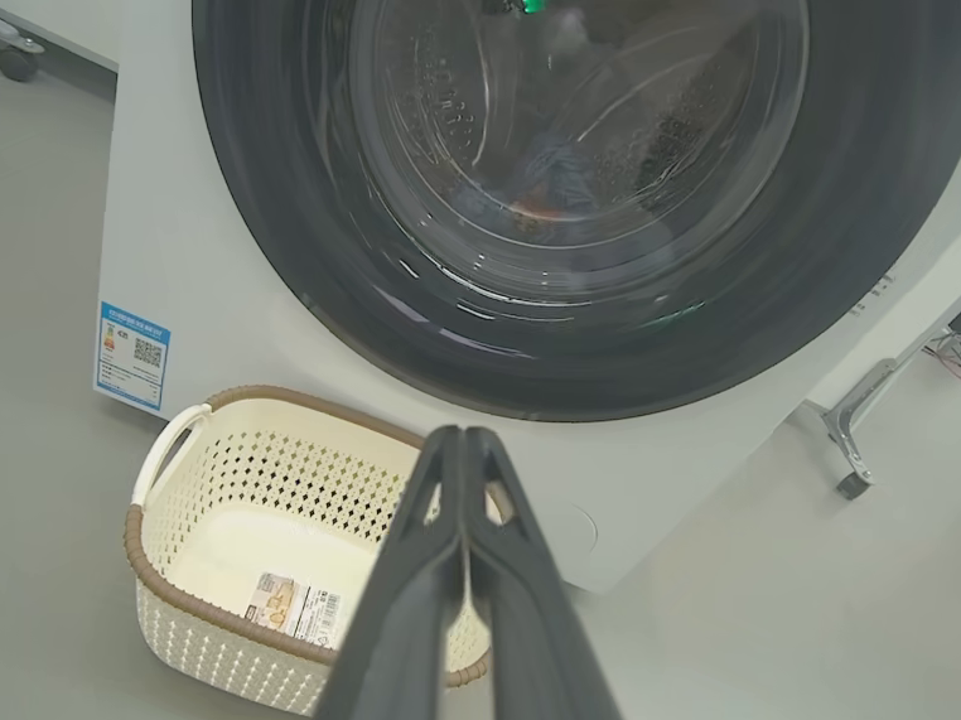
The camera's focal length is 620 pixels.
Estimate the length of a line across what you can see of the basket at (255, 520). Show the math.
True size: about 23.9 cm
Edges: (193, 676), (306, 395)
Size in the image = sqrt((306 - 193)^2 + (676 - 395)^2) = 303 px
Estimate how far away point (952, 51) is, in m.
0.33
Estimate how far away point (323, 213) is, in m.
0.44
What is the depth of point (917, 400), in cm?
183.4
